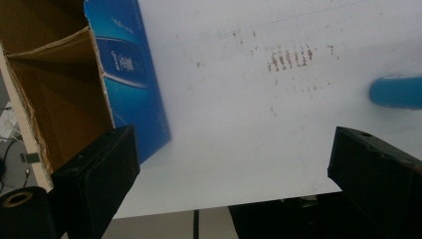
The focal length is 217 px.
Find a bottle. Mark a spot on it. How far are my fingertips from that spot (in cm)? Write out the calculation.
Where the fingertips would meet: pixel (229, 133), depth: about 11.4 cm
Bottle: pixel (396, 91), depth: about 28.5 cm
Forward = object depth - fingertip depth = 28.5 - 11.4 = 17.1 cm
Right of the fingertips: about 23.6 cm
Down from the fingertips: about -4.4 cm
Straight-line distance = sqrt(forward^2 + right^2 + down^2) = sqrt(17.1^2 + 23.6^2 + (-4.4)^2) = 29.5 cm
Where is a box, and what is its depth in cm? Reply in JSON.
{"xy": [64, 89], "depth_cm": 28.4}
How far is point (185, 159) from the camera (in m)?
0.39
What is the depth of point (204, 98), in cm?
37.2
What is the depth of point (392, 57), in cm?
33.4
